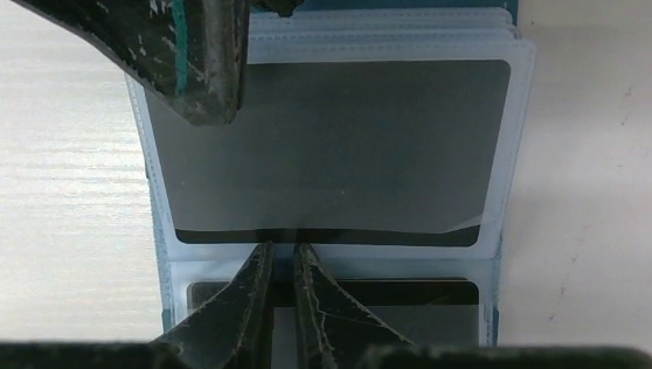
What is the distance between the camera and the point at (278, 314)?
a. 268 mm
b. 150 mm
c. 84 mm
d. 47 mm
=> b. 150 mm
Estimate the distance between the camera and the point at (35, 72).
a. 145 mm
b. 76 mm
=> a. 145 mm
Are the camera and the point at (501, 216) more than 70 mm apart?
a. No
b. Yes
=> b. Yes
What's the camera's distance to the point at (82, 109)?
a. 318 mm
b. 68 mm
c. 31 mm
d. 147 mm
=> d. 147 mm
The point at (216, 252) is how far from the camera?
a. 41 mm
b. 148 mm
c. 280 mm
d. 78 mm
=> b. 148 mm
